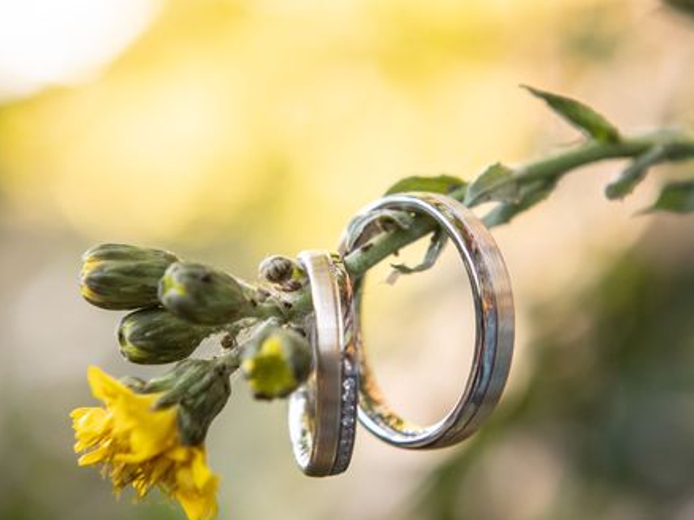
Tell me the distance from the viewpoint to the silver metal ring at (485,322).
A) 8.3 inches B) 5.2 inches C) 13.2 inches
B) 5.2 inches
Find the depth of the cluster of buds.
A) 3.5 inches B) 5.4 inches
B) 5.4 inches
Say how far the spot at pixel (539,175) is from the cluster of buds at (195,319).
A) 2.6 inches B) 1.3 inches
B) 1.3 inches
Depth of the green flower bud at (124,276) from the viewer?
A) 8.6 inches B) 5.6 inches C) 13.0 inches D) 3.7 inches
B) 5.6 inches
